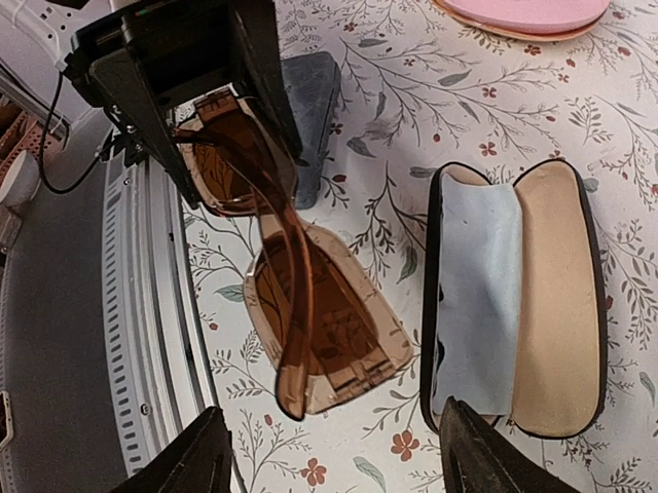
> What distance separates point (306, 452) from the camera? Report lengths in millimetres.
204 mm
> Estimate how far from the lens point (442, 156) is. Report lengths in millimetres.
252 mm
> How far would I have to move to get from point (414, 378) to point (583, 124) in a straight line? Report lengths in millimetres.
233 mm
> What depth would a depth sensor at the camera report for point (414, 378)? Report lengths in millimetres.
201 mm
